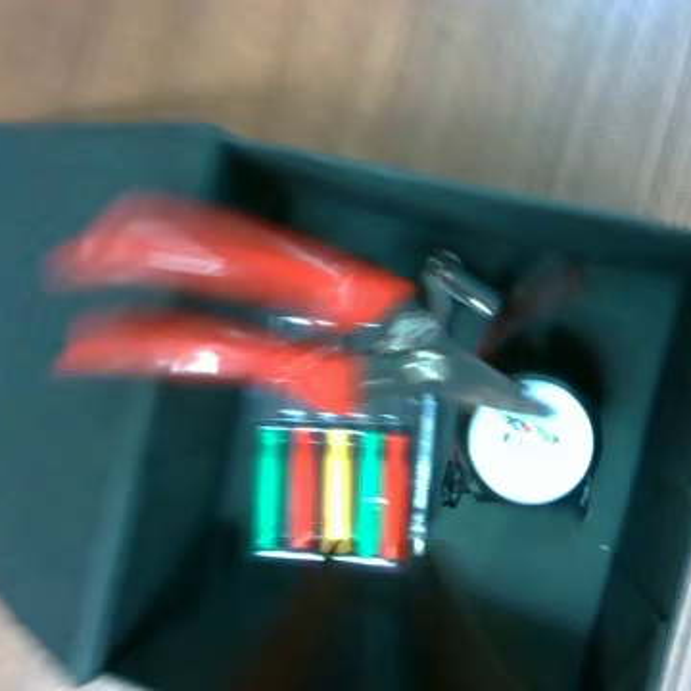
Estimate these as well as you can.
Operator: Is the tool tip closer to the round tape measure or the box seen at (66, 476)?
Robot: The round tape measure is nearest.
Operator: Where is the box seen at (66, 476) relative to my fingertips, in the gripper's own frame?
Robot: It's 0.120 m left, 0.075 m down and 0.118 m forward.
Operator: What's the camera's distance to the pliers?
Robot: Its depth is about 0.166 m.
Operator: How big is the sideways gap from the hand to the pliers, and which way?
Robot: My estimate is 0.057 m left.
